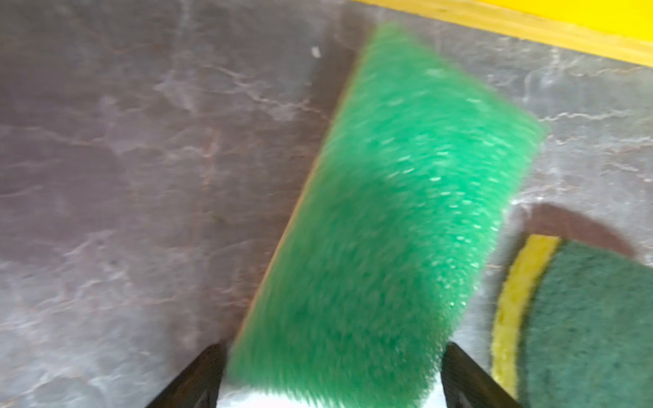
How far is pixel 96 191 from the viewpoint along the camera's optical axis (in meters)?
0.09

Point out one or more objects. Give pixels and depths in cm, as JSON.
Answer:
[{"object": "bright green-topped sponge", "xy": [396, 206], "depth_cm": 8.6}]

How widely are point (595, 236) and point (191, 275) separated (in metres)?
0.18

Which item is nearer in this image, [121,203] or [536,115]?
[121,203]

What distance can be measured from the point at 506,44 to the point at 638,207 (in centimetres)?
10.0

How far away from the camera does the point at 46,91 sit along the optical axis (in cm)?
8.6

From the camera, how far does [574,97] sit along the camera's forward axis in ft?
0.37

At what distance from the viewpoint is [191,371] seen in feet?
0.26

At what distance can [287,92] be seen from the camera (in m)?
0.10

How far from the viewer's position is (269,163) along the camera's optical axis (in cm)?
9.7

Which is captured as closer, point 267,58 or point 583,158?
point 267,58

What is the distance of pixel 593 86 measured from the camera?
0.11m

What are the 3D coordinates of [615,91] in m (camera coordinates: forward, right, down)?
(0.116, 0.131, -0.048)

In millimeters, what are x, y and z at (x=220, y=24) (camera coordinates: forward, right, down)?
(92, -37, -58)

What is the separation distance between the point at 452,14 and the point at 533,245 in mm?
94

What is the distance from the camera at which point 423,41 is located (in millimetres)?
102

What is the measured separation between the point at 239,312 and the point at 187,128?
0.07m
